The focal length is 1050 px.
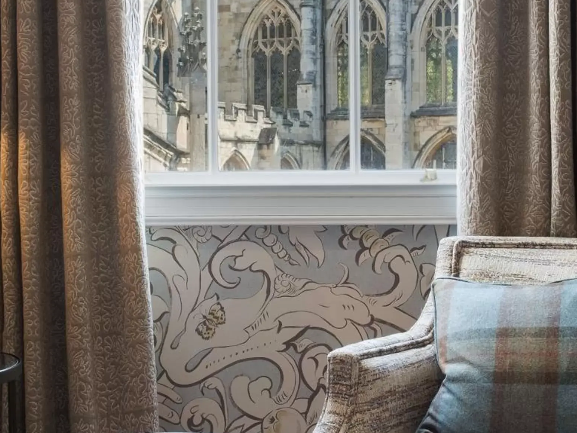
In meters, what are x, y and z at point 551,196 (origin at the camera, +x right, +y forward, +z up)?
(0.62, 2.53, 0.05)

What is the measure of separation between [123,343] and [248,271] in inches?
15.4

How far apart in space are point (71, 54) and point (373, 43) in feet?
2.78

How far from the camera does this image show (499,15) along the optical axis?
2557 millimetres

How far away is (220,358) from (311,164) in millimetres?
578

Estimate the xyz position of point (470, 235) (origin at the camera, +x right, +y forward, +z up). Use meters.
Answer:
(0.44, 2.56, -0.04)

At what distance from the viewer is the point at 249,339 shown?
2.78 metres

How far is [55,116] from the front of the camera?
2.60 meters

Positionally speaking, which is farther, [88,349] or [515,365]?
[88,349]

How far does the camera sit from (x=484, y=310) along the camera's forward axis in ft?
7.27

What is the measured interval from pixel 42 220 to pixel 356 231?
81 centimetres

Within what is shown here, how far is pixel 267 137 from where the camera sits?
2.89 m

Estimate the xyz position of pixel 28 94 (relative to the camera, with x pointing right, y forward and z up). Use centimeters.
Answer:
(-63, 251, 30)

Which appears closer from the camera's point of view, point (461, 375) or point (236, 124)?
point (461, 375)

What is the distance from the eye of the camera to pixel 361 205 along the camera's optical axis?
8.97 feet

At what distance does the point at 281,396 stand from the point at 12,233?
824 mm

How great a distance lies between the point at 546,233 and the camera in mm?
2554

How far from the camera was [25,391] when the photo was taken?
8.37ft

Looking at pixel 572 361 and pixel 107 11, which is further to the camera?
pixel 107 11

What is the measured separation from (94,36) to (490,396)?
128 centimetres

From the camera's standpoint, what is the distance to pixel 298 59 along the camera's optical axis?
113 inches
